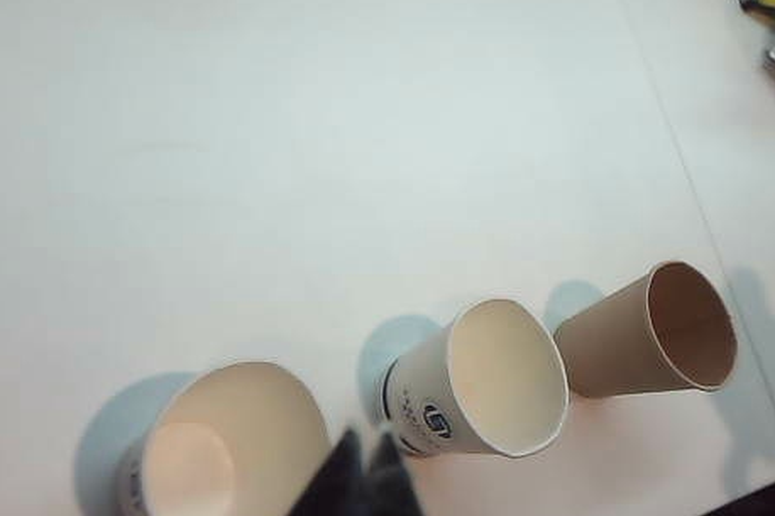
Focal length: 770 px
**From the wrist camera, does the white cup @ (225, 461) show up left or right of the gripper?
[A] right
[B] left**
B

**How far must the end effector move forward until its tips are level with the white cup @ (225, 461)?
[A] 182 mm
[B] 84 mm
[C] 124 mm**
A

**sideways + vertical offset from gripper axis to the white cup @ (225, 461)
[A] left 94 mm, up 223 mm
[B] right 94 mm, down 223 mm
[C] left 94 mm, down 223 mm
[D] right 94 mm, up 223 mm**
C

